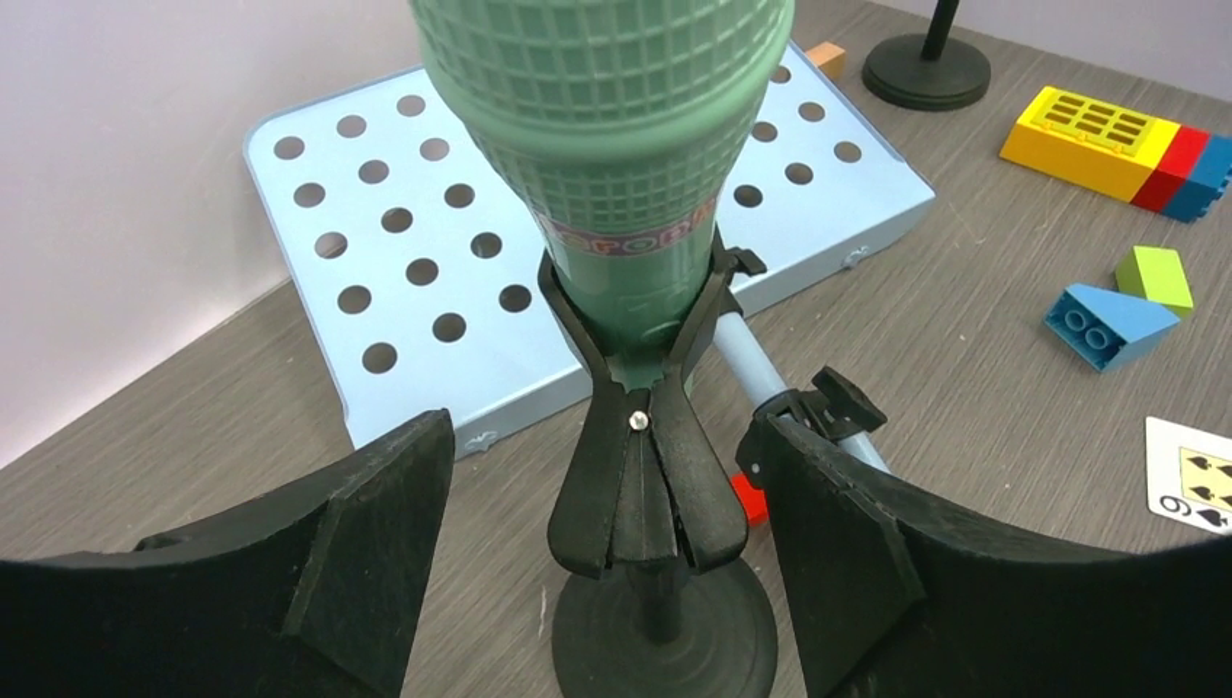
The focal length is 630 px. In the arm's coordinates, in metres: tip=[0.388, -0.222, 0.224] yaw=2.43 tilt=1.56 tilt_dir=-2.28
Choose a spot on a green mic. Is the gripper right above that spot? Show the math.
Green mic: pixel (600, 90)
Spot straight below the gripper: (602, 427)
Gap right in the image ~ 0.012 m
Gap up in the image ~ -0.015 m (measured parallel to the ground, though from here the point appears above the landing spot)
Image right, in the arm's axes = (cos(yaw), sin(yaw)) = (cos(2.43), sin(2.43)) = (-0.757, 0.653)
Image up, in the arm's axes = (-sin(yaw), cos(yaw)) = (-0.653, -0.757)
Move = gap right * image right + gap up * image up = 0.012 * (-0.757, 0.653) + (-0.015) * (-0.653, -0.757) = (0.001, 0.019) m
Goal = tip + move = (0.388, -0.222) + (0.001, 0.019) = (0.389, -0.203) m
Length of the move = sqrt(0.001**2 + 0.019**2) = 0.019 m
Lined up (within 0.02 m)? 0.019 < 0.02, so yes
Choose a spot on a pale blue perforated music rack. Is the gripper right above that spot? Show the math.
Pale blue perforated music rack: pixel (404, 226)
Spot straight below the gripper: (602, 427)
Gap right in the image ~ -0.146 m
Gap up in the image ~ 0.236 m
Image right, in the arm's axes = (cos(yaw), sin(yaw)) = (cos(2.43), sin(2.43)) = (-0.757, 0.653)
Image up, in the arm's axes = (-sin(yaw), cos(yaw)) = (-0.653, -0.757)
Move = gap right * image right + gap up * image up = -0.146 * (-0.757, 0.653) + 0.236 * (-0.653, -0.757) = (-0.044, -0.274) m
Goal = tip + move = (0.388, -0.222) + (-0.044, -0.274) = (0.344, -0.496) m
Length of the move = sqrt((-0.044)**2 + (-0.274)**2) = 0.278 m
Lined up (within 0.02 m)? 0.278 >= 0.02, so no
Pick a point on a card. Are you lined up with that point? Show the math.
Card: pixel (1187, 451)
Spot straight below the gripper: (602, 427)
Gap right in the image ~ 0.301 m
Gap up in the image ~ 0.095 m (measured parallel to the ground, though from here the point appears below the landing spot)
Image right, in the arm's axes = (cos(yaw), sin(yaw)) = (cos(2.43), sin(2.43)) = (-0.757, 0.653)
Image up, in the arm's axes = (-sin(yaw), cos(yaw)) = (-0.653, -0.757)
Move = gap right * image right + gap up * image up = 0.301 * (-0.757, 0.653) + 0.095 * (-0.653, -0.757) = (-0.290, 0.125) m
Goal = tip + move = (0.388, -0.222) + (-0.290, 0.125) = (0.098, -0.097) m
Length of the move = sqrt((-0.290)**2 + 0.125**2) = 0.316 m
Lined up (within 0.02 m)? 0.316 >= 0.02, so no
